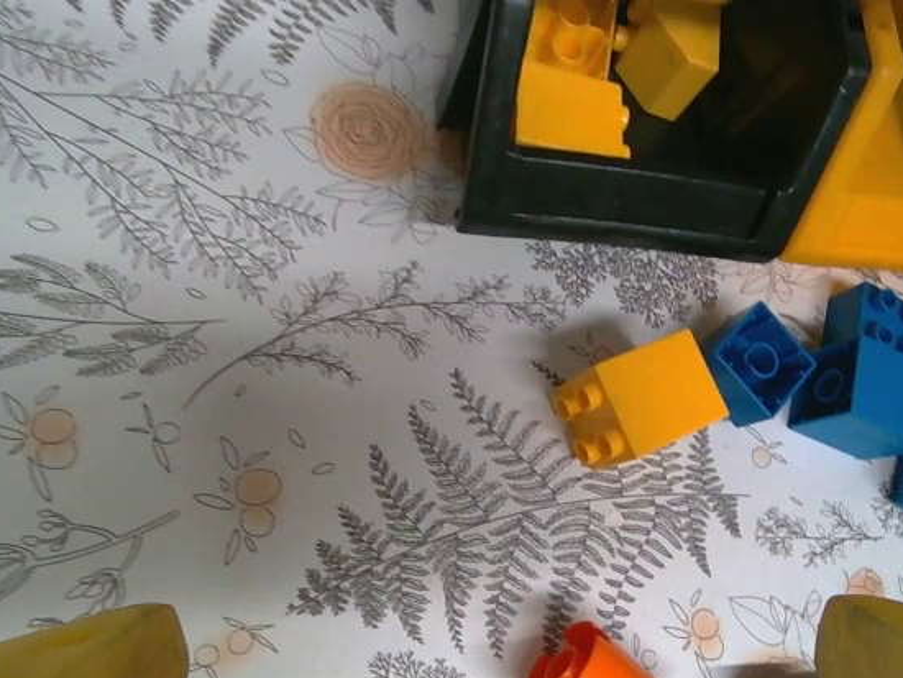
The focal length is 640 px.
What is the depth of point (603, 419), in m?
0.201
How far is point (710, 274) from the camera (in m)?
0.257
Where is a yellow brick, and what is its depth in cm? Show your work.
Position in the image: (652, 394)
Edge pixels: (571, 431), (707, 371)
Apparent size = sqrt((707 - 571)**2 + (431 - 371)**2) = 149 px
Physical size ~ 4.8 cm
Depth = focal length * physical size / apparent size = 640 * 4.8 / 149 = 20.6 cm
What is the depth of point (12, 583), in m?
0.167
